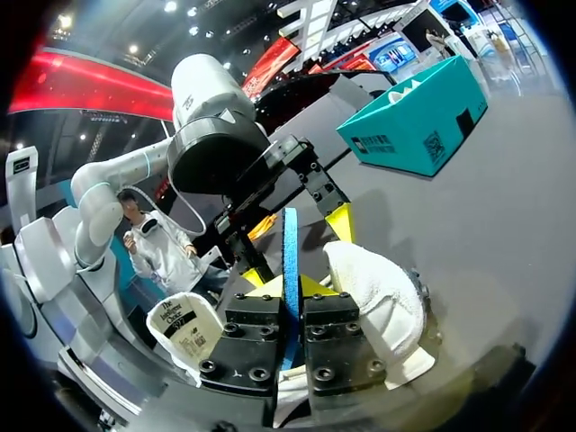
(1) Along the viewing direction, how far away is the point at 378,240 in inches? Roughly is fine. Answer in a sentence.
Solution: From the viewpoint of this photo, the point at 378,240 is 10 inches away.
(2) Estimate the distance from the camera to the point at 422,245. (Unit: inches) Roughly is fine. Tell me briefly.
Solution: The camera depth at the point at 422,245 is 7 inches.
(3) How far does the camera sit from the point at 156,137 in inches? Roughly is fine. Tell me briefly.
Solution: The point at 156,137 is at a depth of 193 inches.
(4) The point at 228,132 and the point at 371,245: which is further from the camera? Answer in a sentence.
Solution: When the point at 228,132 and the point at 371,245 are compared by camera distance, the farther is the point at 371,245.
(5) The point at 220,326 — depth in inches? Roughly is fine. Tell me briefly.
Solution: The camera depth at the point at 220,326 is 5 inches.
(6) i need the depth for the point at 198,320
(Unit: inches) Roughly is fine. Answer in a sentence.
Solution: Relative to the camera, the point at 198,320 sits at a depth of 5 inches.
